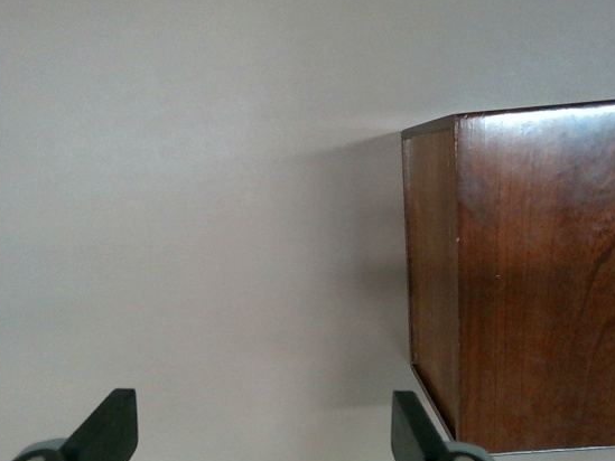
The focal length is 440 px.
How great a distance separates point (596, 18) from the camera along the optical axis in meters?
0.583

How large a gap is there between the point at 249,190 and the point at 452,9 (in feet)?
1.167

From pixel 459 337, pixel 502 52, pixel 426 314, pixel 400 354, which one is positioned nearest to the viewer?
pixel 459 337

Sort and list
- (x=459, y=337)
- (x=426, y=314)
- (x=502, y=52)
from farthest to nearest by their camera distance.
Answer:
(x=502, y=52)
(x=426, y=314)
(x=459, y=337)

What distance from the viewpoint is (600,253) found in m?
0.411

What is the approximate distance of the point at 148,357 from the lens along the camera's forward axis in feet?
2.118

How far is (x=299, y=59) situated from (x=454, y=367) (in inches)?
16.77

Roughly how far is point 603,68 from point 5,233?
2.821 feet

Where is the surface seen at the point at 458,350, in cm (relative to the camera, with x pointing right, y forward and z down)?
(14.9, 42.8, 11.9)

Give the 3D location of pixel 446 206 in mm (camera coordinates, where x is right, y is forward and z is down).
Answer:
(137, 434, -23)

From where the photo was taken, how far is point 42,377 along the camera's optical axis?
25.55 inches

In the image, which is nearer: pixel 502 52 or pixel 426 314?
pixel 426 314

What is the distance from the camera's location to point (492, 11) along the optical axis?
580 millimetres

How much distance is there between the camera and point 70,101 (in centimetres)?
59.0

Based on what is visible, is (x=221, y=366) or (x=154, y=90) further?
(x=221, y=366)

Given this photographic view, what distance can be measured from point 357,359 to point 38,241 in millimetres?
504

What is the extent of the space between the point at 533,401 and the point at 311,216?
0.345m

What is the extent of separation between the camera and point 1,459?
668 mm

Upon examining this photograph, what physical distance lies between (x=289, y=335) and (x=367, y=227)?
197mm

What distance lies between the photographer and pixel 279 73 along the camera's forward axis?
0.588 m

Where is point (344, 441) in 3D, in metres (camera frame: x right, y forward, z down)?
(0.058, 0.669, 0.332)

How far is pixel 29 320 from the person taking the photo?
25.00 inches

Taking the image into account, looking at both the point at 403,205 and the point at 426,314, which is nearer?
the point at 426,314
